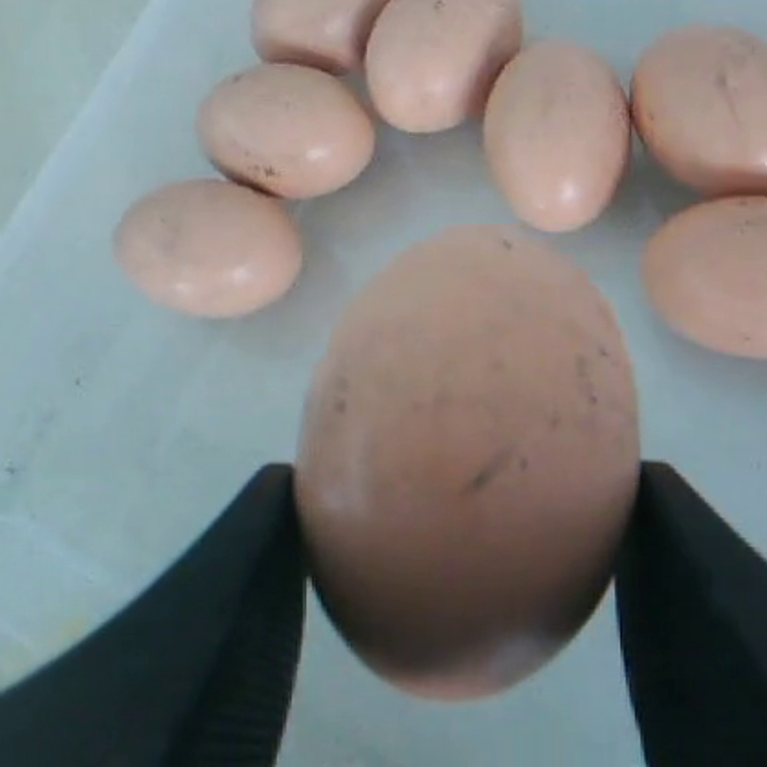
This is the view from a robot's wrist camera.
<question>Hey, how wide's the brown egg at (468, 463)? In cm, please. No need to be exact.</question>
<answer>4</answer>
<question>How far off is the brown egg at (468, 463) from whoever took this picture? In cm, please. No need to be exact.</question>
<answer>10</answer>
